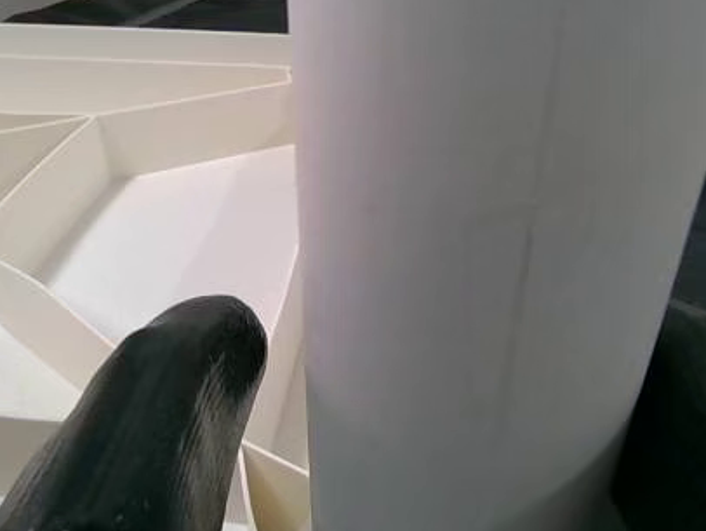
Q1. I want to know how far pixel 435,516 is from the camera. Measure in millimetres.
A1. 72 mm

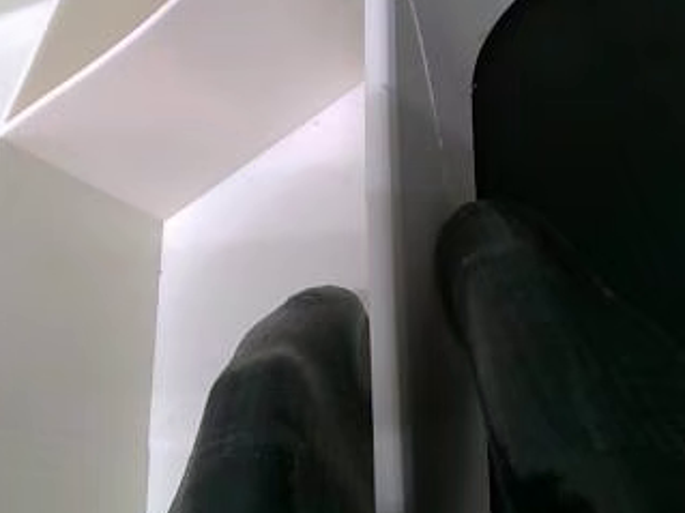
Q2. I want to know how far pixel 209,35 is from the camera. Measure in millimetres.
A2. 127 mm

